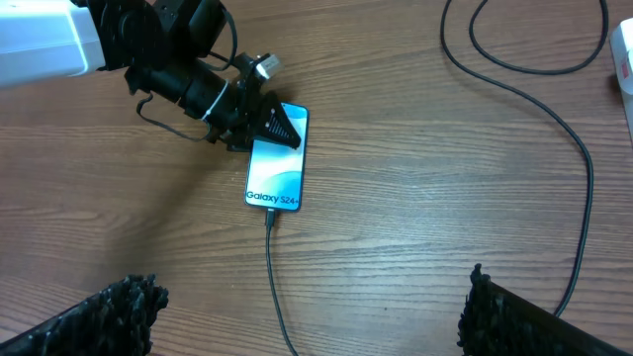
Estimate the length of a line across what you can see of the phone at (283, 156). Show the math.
Real size ≈ 7.2 cm
Endpoints: (253, 153), (304, 159)
Size in the image = √((304 - 253)² + (159 - 153)²) = 51 px
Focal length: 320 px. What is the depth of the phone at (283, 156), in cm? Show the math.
Depth = focal length × real size / size in the image = 320 × 7.2 / 51 = 45.2 cm
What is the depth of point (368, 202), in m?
0.421
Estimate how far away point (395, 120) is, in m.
0.446
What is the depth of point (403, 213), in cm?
40.6
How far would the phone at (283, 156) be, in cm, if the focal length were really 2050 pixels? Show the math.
Depth = focal length × real size / size in the image = 2050 × 7.2 / 51 = 289.4 cm
